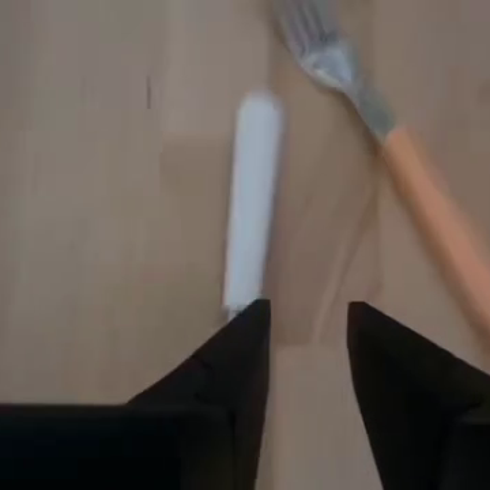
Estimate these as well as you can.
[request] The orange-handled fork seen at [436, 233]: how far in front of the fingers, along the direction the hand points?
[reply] Approximately 89 mm.
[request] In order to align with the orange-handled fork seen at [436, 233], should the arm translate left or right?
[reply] Right.
